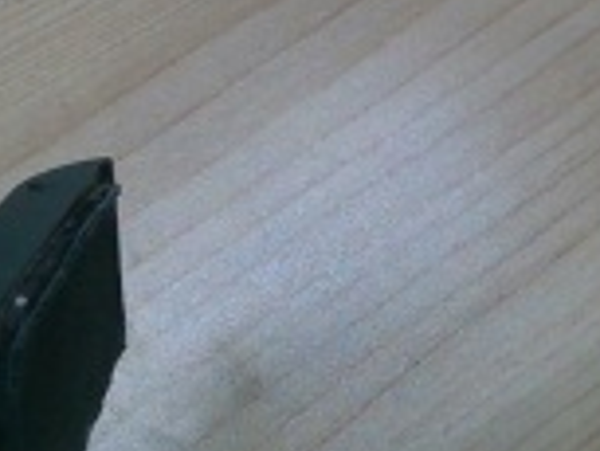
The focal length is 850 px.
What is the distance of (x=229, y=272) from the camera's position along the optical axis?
15.5 cm

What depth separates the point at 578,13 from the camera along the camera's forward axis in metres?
0.167

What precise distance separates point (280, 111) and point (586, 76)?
0.059 m

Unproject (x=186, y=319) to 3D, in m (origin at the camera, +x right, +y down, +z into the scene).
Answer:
(-0.020, 0.017, 0.153)

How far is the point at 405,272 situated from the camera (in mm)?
154

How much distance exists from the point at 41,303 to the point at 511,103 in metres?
0.110

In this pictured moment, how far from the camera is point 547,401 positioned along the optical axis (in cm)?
14.6

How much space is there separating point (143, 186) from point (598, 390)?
89 mm

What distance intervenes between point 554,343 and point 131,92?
3.61 inches

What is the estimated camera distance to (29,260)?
0.079 meters

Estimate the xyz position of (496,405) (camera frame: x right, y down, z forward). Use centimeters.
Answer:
(3.3, 3.0, 14.7)

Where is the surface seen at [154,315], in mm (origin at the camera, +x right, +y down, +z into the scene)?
(-26, 16, 153)

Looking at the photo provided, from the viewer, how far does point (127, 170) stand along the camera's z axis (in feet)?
0.529

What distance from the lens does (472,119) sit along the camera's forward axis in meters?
0.161

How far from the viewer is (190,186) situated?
0.160 metres

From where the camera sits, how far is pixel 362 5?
16.9cm

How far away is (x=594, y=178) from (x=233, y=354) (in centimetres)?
7.3

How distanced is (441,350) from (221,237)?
0.145 feet
